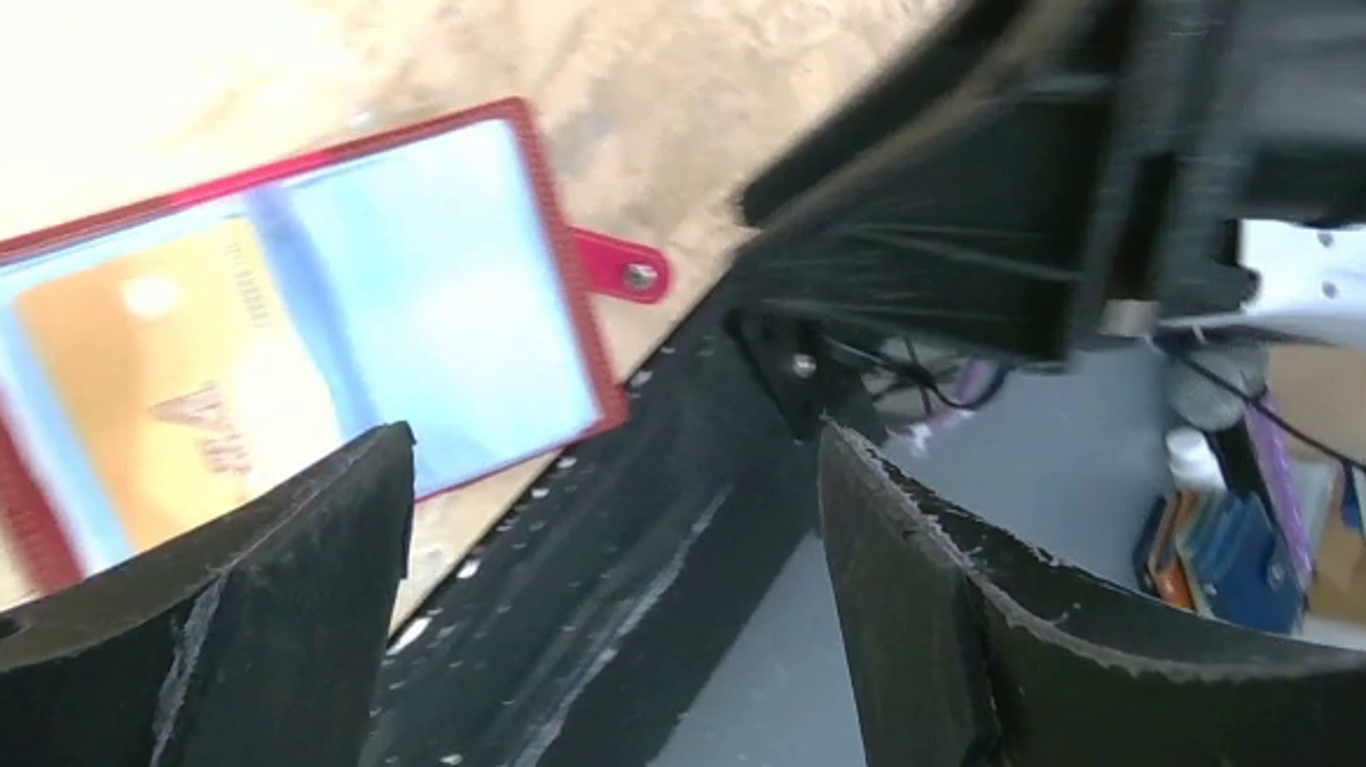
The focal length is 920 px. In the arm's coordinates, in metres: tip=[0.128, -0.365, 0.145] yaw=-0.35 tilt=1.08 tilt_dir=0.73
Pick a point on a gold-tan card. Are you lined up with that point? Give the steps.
Gold-tan card: at (188, 382)
Where the gripper would land if lowered straight down: (316, 406)
Offset right in the image: about -0.031 m
Offset up in the image: about 0.007 m
Image right, in the arm's axes = (cos(yaw), sin(yaw)) = (cos(-0.35), sin(-0.35)) = (0.939, -0.343)
Image up, in the arm's axes = (-sin(yaw), cos(yaw)) = (0.343, 0.939)
Move = offset right * image right + offset up * image up = -0.031 * (0.939, -0.343) + 0.007 * (0.343, 0.939) = (-0.027, 0.017) m
Target = tip + move = (0.128, -0.365) + (-0.027, 0.017) = (0.101, -0.348) m
Length of the move = sqrt((-0.027)^2 + 0.017^2) = 0.032 m
Lined up (within 0.02 m)? 0.032 >= 0.02, so no
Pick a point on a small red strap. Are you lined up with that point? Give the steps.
Small red strap: at (630, 272)
Where the gripper would land if lowered straight down: (316, 406)
Offset right in the image: about 0.106 m
Offset up in the image: about 0.041 m
Image right, in the arm's axes = (cos(yaw), sin(yaw)) = (cos(-0.35), sin(-0.35)) = (0.939, -0.343)
Image up, in the arm's axes = (-sin(yaw), cos(yaw)) = (0.343, 0.939)
Move = offset right * image right + offset up * image up = 0.106 * (0.939, -0.343) + 0.041 * (0.343, 0.939) = (0.114, 0.002) m
Target = tip + move = (0.128, -0.365) + (0.114, 0.002) = (0.242, -0.363) m
Length of the move = sqrt(0.114^2 + 0.002^2) = 0.114 m
Lined up (within 0.02 m)? 0.114 >= 0.02, so no
